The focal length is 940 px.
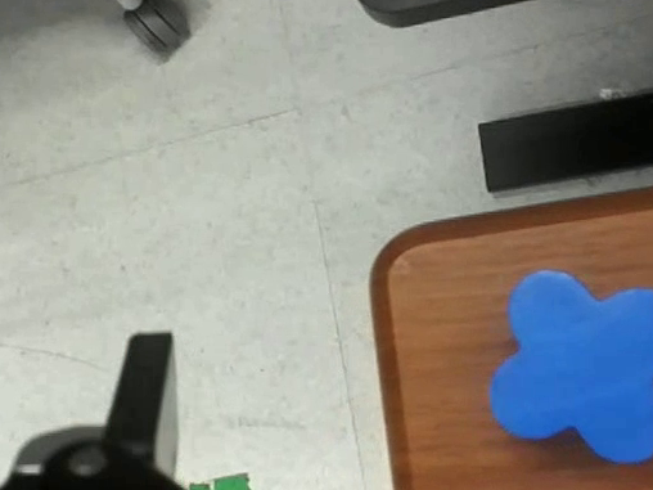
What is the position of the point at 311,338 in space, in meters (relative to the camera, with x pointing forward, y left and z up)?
(1.050, 0.018, -0.105)

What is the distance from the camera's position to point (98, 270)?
3.720 ft

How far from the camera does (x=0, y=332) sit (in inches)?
45.71

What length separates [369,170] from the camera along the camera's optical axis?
1048mm

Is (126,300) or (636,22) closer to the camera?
(636,22)

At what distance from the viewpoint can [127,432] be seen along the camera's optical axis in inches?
4.81

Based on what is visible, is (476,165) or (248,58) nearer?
(476,165)

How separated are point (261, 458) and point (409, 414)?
82.6 centimetres

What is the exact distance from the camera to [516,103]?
1.01 m

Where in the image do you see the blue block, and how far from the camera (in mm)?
(588, 363), 204 mm

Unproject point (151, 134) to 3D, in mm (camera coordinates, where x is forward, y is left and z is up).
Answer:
(1133, 213, 134)

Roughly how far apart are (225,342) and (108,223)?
213 millimetres

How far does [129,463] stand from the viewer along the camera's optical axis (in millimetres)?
113

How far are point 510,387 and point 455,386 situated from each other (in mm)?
44

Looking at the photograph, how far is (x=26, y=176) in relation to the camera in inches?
46.21

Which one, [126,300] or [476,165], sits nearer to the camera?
[476,165]

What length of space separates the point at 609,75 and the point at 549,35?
75mm

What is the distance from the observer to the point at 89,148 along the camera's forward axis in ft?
3.79
